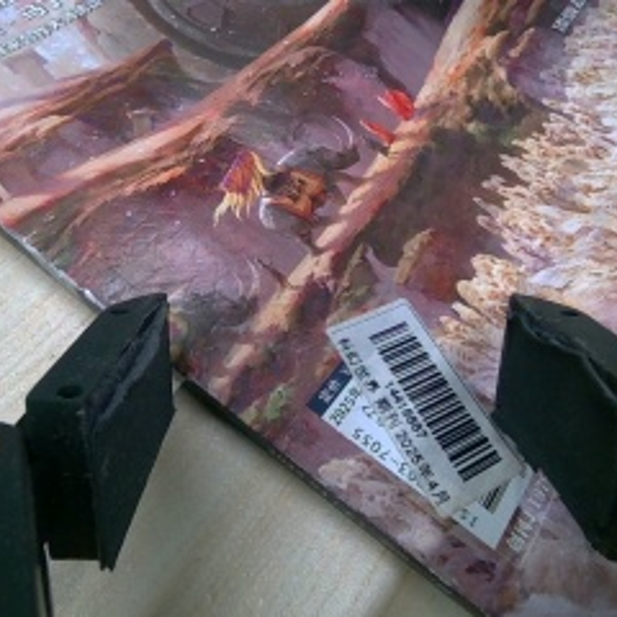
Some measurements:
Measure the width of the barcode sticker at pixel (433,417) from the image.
Around 0.017 m
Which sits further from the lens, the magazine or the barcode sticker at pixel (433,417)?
The magazine
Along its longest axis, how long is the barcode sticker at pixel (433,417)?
Around 0.040 m
